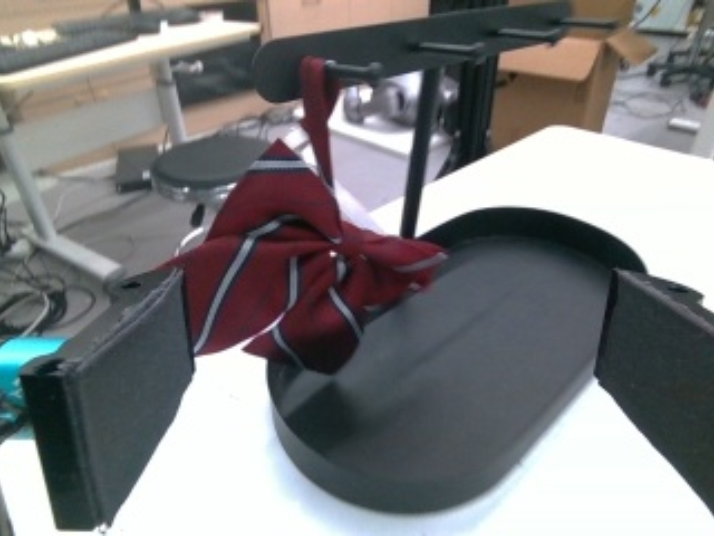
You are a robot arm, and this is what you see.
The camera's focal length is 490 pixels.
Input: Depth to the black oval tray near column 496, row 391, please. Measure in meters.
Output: 0.292 m
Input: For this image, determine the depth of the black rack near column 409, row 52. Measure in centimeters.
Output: 23.5 cm
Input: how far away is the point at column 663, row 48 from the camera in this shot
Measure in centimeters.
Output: 387.7 cm
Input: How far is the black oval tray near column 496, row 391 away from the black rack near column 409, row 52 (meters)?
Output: 0.197 m
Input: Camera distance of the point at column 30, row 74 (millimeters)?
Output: 1036 mm
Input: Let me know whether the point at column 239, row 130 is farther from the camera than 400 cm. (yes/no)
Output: no
